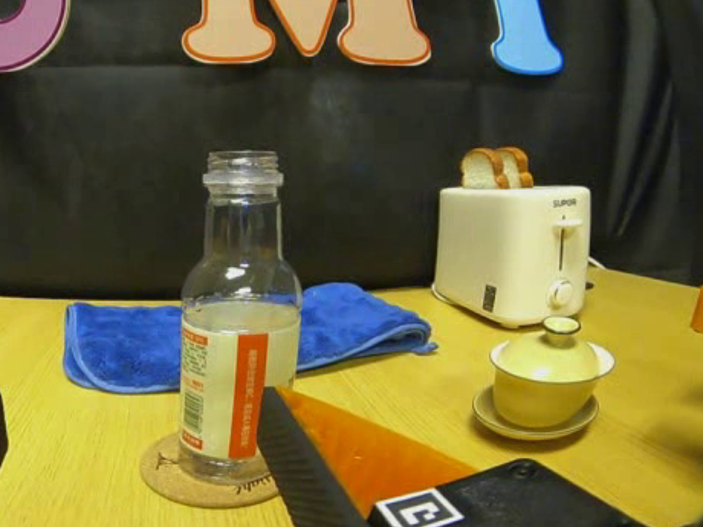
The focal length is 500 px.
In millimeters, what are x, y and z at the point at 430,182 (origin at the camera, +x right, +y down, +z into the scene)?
(112, -118, 666)

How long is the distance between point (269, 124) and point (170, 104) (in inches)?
5.00

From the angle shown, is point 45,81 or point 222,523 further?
point 45,81

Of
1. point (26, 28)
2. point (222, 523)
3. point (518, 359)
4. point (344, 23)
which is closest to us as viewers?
point (222, 523)

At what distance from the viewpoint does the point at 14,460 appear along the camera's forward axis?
0.232 metres

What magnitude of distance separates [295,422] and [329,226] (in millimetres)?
502

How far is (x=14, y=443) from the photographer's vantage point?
0.817 ft

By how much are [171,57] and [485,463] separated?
1.875 ft

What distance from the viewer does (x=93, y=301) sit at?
556mm

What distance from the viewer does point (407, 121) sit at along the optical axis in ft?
2.098

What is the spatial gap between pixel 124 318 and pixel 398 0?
57.3 centimetres

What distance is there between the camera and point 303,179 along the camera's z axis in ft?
1.995

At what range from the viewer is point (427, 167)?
661 mm

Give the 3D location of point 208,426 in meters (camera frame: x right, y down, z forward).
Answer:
(-0.067, 0.100, 0.241)

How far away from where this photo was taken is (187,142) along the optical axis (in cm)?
54.7

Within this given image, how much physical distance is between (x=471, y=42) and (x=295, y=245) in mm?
421

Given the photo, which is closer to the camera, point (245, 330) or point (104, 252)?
point (245, 330)

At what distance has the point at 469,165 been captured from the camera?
24.55 inches

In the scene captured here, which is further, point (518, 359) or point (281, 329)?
point (518, 359)

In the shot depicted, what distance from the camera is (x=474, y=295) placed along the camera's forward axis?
564 millimetres

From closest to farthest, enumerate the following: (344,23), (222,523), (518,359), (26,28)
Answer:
1. (222,523)
2. (518,359)
3. (26,28)
4. (344,23)

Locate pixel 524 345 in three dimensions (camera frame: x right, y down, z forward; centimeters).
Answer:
(12.6, 6.6, 32.5)

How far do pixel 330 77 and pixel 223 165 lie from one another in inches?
16.68
